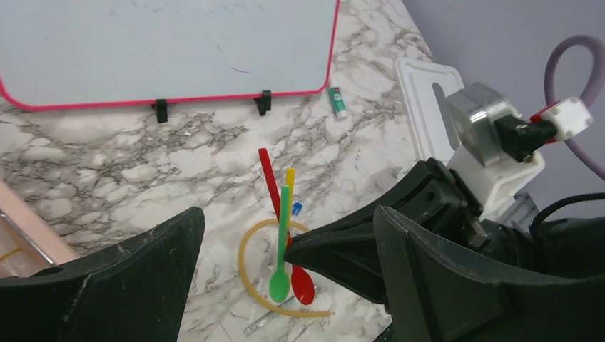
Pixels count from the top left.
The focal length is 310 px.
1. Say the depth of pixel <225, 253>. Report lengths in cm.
~41.0 cm.
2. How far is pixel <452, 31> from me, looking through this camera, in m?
~0.754 m.
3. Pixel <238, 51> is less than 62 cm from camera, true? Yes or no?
Yes.
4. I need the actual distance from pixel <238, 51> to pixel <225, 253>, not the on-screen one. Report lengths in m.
~0.275 m.
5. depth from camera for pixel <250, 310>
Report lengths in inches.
~15.9 in.
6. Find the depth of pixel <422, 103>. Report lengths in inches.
~26.5 in.
